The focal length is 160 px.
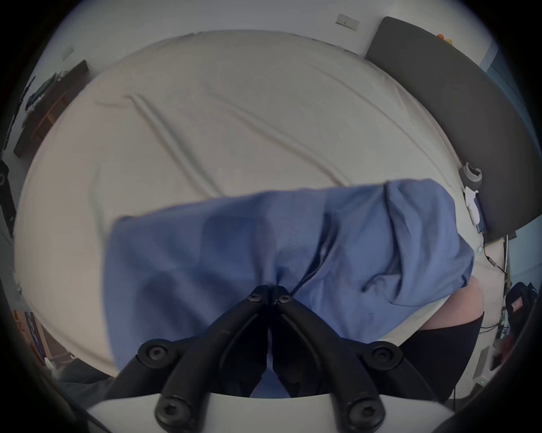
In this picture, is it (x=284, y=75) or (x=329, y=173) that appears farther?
(x=284, y=75)

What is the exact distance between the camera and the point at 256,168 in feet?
0.464

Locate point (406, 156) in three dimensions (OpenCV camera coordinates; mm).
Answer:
(234, -104, 199)

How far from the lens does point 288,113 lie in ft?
0.579

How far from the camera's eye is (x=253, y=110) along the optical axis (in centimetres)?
17.0

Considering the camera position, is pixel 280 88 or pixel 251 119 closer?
pixel 251 119

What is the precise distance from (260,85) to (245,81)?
0.090 feet

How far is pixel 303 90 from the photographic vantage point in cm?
20.8

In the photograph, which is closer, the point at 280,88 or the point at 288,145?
the point at 288,145

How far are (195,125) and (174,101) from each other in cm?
8.3

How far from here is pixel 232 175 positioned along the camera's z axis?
136 millimetres

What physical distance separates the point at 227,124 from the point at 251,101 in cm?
6.0

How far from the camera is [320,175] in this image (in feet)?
0.495

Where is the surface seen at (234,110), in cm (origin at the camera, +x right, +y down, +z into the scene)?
(-4.5, -13.1, 16.6)

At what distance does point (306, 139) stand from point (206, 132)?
11.0cm

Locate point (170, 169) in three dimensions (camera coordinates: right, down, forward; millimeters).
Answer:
(-97, -46, 131)

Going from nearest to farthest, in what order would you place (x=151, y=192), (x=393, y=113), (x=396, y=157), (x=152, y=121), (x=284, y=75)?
(x=151, y=192) < (x=152, y=121) < (x=396, y=157) < (x=284, y=75) < (x=393, y=113)

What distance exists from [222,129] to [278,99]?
0.100 m

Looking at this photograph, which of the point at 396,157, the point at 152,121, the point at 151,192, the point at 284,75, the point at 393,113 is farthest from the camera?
the point at 393,113

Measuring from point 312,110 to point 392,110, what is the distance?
0.282m

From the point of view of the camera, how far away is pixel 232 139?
0.488 ft

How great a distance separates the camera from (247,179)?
0.137 m

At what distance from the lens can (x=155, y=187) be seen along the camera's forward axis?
0.125 meters
